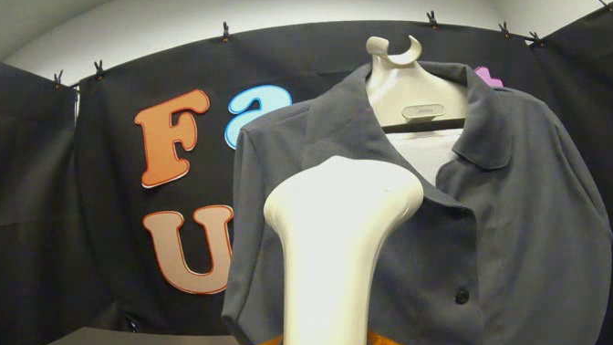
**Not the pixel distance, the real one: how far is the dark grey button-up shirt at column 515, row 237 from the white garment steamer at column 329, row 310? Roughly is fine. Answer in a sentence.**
A straight line from the dark grey button-up shirt at column 515, row 237 to the white garment steamer at column 329, row 310 would be 26 cm long.

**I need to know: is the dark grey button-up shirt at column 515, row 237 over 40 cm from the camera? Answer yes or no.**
No

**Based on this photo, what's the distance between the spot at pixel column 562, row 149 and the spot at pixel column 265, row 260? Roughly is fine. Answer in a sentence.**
Taking depth into account, the spot at pixel column 562, row 149 and the spot at pixel column 265, row 260 are 38 cm apart.

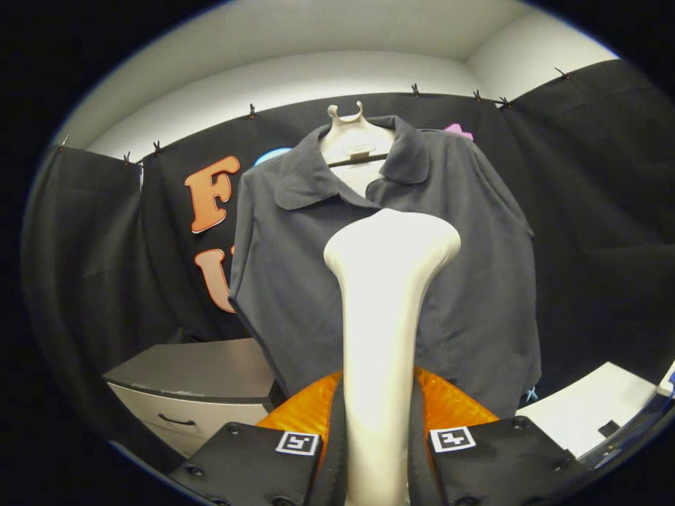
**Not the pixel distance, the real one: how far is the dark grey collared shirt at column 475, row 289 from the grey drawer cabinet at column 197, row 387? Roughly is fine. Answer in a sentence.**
A straight line from the dark grey collared shirt at column 475, row 289 to the grey drawer cabinet at column 197, row 387 would be 53 cm long.

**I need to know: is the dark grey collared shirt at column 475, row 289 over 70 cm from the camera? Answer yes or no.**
No

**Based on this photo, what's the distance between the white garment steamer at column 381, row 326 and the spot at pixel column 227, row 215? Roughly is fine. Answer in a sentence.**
Taking depth into account, the white garment steamer at column 381, row 326 and the spot at pixel column 227, row 215 are 102 cm apart.

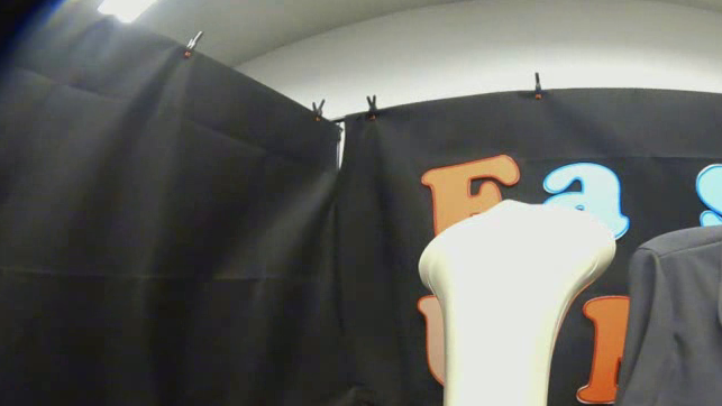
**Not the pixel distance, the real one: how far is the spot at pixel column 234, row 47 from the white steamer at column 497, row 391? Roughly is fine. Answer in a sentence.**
A straight line from the spot at pixel column 234, row 47 to the white steamer at column 497, row 391 would be 304 cm long.

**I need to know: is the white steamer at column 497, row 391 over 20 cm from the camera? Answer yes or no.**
No

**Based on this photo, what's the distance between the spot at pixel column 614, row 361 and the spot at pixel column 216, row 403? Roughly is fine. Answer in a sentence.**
Taking depth into account, the spot at pixel column 614, row 361 and the spot at pixel column 216, row 403 are 95 cm apart.

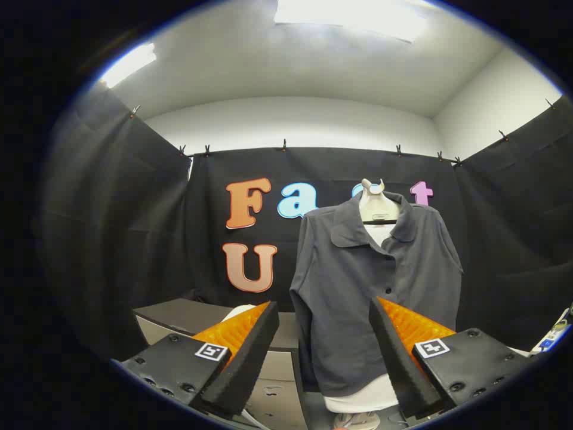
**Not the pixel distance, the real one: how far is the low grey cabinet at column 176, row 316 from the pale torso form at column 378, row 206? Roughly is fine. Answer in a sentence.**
A straight line from the low grey cabinet at column 176, row 316 to the pale torso form at column 378, row 206 would be 77 cm long.

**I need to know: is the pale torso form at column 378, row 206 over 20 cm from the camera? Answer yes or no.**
Yes

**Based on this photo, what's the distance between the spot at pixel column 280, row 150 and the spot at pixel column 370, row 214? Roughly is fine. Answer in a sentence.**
Taking depth into account, the spot at pixel column 280, row 150 and the spot at pixel column 370, row 214 are 99 cm apart.

